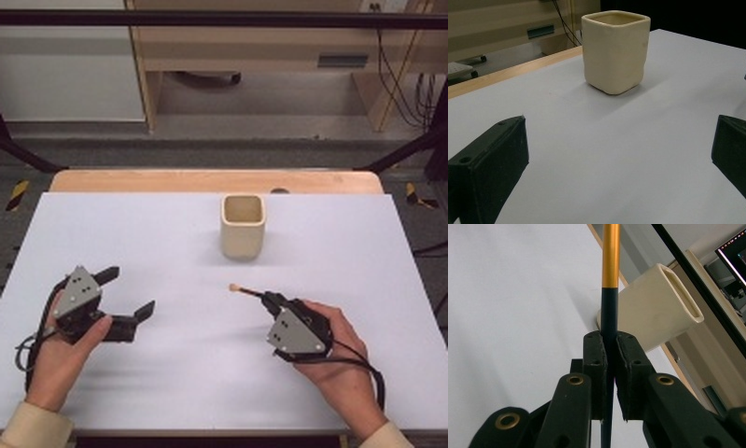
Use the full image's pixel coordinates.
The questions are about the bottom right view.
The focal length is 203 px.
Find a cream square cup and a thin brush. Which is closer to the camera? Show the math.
Cream square cup: at (652, 308), depth ~ 22.3 cm
Thin brush: at (609, 280), depth ~ 8.4 cm
Comparison: 8.4 < 22.3
Closer to the camera: thin brush
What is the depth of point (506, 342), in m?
0.168
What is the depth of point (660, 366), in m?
0.358
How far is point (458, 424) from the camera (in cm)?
11.7
